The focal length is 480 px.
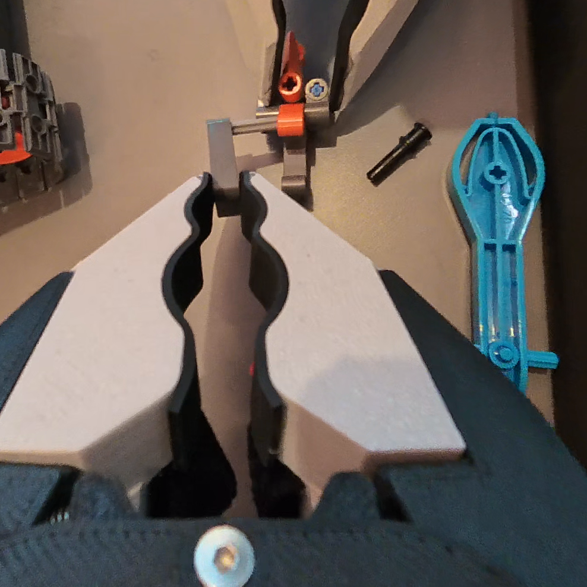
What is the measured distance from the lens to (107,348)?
0.076 meters

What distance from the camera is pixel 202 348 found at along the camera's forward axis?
0.171 m

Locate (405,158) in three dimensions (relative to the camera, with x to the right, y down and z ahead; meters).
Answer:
(0.037, -0.048, 0.166)

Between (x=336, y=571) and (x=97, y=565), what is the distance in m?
0.024

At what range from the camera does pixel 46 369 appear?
0.072 meters

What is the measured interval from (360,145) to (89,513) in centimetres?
14.3

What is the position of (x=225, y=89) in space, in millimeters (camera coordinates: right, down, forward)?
(-27, -80, 174)

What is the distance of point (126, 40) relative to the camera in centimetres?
17.9

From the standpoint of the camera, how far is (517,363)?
14.7 centimetres

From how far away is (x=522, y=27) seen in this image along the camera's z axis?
163 mm

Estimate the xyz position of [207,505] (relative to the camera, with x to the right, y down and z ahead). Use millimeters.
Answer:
(-30, 68, 168)

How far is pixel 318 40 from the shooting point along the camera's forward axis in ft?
0.558

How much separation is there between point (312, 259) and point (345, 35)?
0.075 meters

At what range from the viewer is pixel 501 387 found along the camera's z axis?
79mm

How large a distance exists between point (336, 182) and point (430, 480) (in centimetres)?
11.9

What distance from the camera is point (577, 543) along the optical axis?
6.4 centimetres
